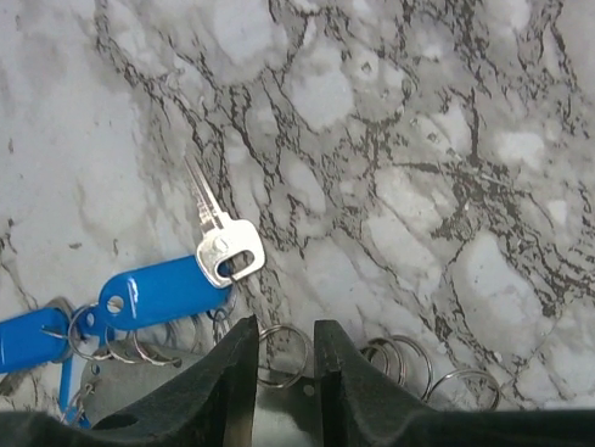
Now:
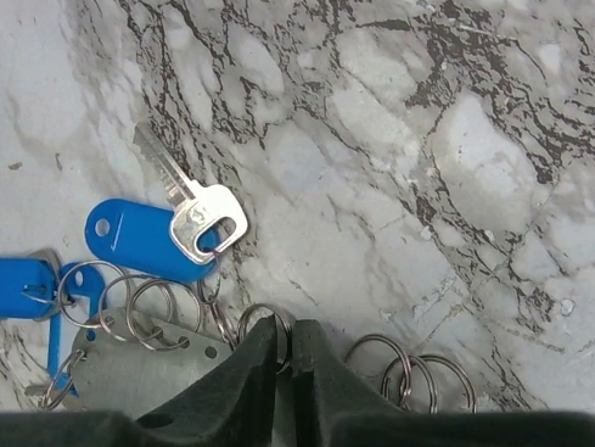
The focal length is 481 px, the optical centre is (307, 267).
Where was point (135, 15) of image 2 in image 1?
[200, 130]
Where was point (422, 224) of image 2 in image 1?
[439, 340]
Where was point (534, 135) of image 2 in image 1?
[541, 274]
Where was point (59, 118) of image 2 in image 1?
[120, 209]
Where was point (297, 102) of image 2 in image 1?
[336, 222]
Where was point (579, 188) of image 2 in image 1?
[579, 324]
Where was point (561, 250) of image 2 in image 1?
[561, 376]
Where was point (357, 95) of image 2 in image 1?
[389, 222]
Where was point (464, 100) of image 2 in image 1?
[482, 237]
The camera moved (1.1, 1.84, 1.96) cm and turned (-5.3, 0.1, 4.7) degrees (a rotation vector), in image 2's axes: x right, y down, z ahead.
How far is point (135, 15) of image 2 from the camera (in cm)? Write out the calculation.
Match in image 1: (200, 130)
Lens distortion: small
Without the rotation = (200, 130) rotated by (5.3, -0.1, -4.7) degrees = (183, 90)
Shift in y = 90 - 15 = 75 px
Pixels from centre = 90 - 267 = -177 px
Depth = (focal length × move down - pixels from centre × move ahead) / shift = (481 × 1.84 - (-177) × 1.96) / 75 = (885.04 - (-346.92)) / 75 = 1231.96 / 75 = 16.4 cm
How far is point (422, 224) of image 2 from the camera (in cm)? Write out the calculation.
Match in image 1: (439, 340)
Lens distortion: small
Without the rotation = (439, 340) rotated by (5.3, -0.1, -4.7) degrees = (441, 284)
Shift in y = 284 - 224 = 60 px
Pixels from centre = 284 - 267 = 17 px
Depth = (focal length × move down - pixels from centre × move ahead) / shift = (481 × 1.84 - 17 × 1.96) / 60 = (885.04 - 33.32) / 60 = 851.72 / 60 = 14.2 cm
